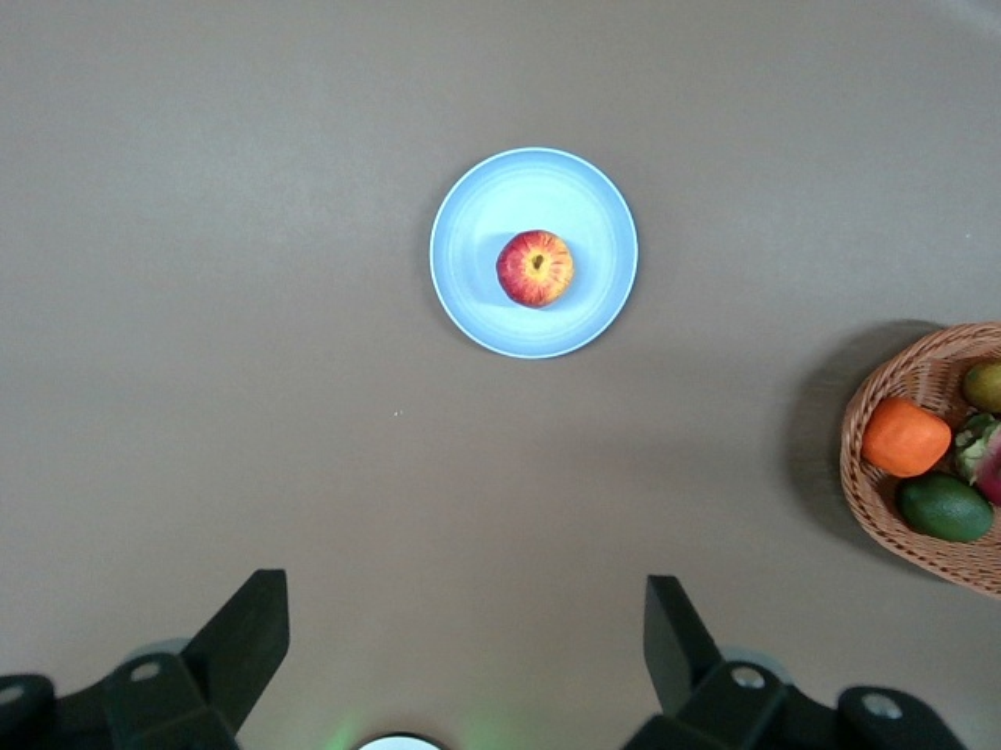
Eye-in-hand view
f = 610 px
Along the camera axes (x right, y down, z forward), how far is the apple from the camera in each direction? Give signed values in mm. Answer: [26, -108, 542]
